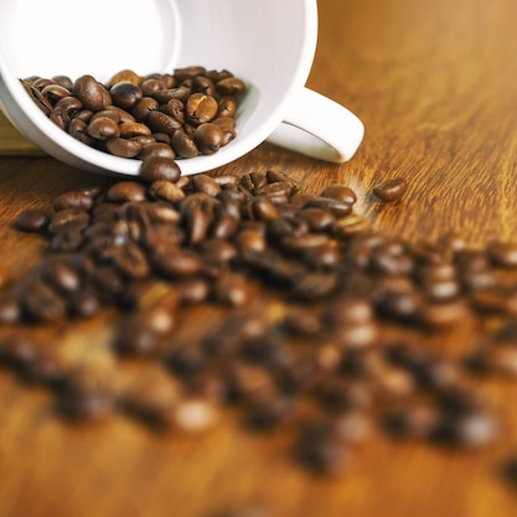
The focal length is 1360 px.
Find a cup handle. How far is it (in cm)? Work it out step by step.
Location: (319, 128)
Edge pixels: (283, 119), (362, 138)
Apparent size = sqrt((362 - 283)**2 + (138 - 119)**2) = 81 px
Physical size ~ 2.1 cm
Distance from the camera = focal length * physical size / apparent size = 1360 * 2.1 / 81 = 35.3 cm
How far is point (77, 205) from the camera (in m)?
0.317
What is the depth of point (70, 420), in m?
0.254
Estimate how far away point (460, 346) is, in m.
0.270
